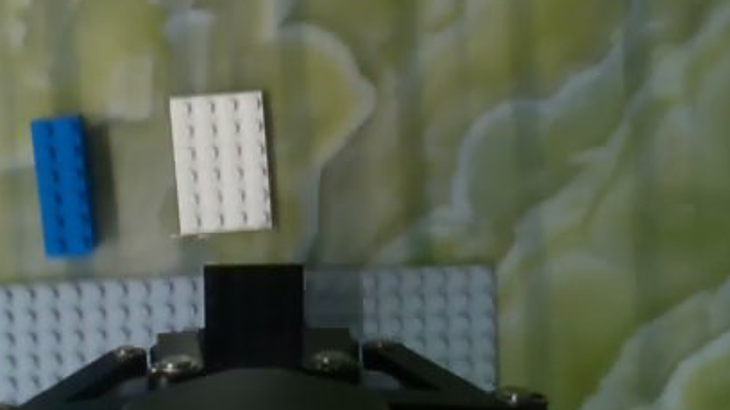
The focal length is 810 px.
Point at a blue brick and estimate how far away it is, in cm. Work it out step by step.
Pixel: (58, 133)
Edges: (56, 119), (72, 254)
Size in the image = √((72 - 56)² + (254 - 119)²) = 136 px
Actual size ≈ 4.6 cm
Distance = focal length × actual size / size in the image = 810 × 4.6 / 136 = 27.4 cm
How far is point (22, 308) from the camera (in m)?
0.284
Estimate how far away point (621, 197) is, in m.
0.287
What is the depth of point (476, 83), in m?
0.283
